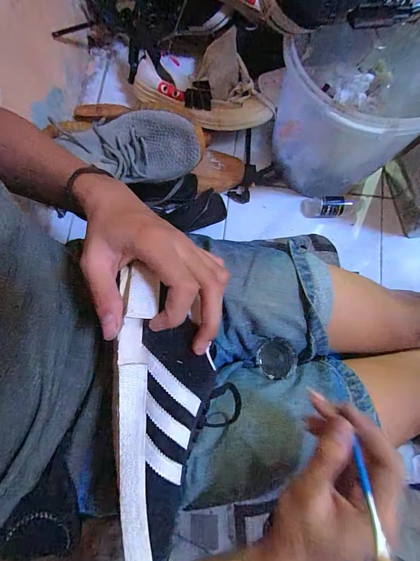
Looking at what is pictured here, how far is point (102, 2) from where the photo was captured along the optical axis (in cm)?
58.9

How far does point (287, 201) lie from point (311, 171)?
0.225 feet

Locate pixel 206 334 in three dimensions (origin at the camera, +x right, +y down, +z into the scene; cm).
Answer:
(-0.3, 4.0, 21.0)

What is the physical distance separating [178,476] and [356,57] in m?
0.634

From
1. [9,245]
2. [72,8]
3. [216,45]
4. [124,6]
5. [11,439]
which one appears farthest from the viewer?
[124,6]

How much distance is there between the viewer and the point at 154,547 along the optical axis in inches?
7.94

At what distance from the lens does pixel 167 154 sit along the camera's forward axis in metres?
0.456

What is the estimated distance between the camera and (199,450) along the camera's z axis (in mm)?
292

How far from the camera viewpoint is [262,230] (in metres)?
0.568

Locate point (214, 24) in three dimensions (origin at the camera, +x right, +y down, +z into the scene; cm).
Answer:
(0.8, -49.4, 55.3)

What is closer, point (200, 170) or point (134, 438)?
point (134, 438)

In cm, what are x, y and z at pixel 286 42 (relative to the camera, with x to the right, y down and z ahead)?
(9.5, -29.8, 35.8)

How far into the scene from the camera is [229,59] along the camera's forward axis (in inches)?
18.60

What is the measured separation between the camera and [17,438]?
23.1 centimetres

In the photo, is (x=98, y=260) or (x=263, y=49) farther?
(x=263, y=49)

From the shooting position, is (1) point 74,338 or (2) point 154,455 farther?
(1) point 74,338

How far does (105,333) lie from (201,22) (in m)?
0.648

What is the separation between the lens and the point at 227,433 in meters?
0.305

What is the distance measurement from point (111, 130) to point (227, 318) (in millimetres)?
342

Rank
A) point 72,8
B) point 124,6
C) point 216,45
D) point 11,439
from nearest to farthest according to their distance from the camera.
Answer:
point 11,439 < point 216,45 < point 72,8 < point 124,6

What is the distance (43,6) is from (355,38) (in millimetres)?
513

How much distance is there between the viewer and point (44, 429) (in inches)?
9.57

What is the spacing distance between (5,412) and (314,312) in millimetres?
323
